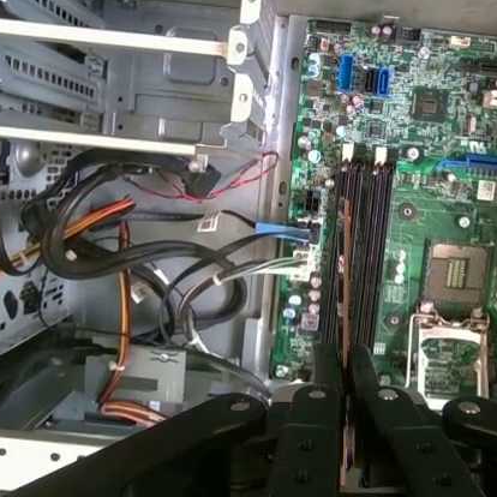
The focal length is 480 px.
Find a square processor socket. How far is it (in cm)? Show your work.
Location: (455, 280)
Edges: (427, 271), (485, 278)
Span in the image = √((485 - 427)² + (278 - 271)²) = 58 px
True span ≈ 4.0 cm
Distance from the camera = focal length × true span / span in the image = 480 × 4.0 / 58 = 33.1 cm
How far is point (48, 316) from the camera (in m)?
0.308
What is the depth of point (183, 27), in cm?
32.2
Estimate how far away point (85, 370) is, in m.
0.281
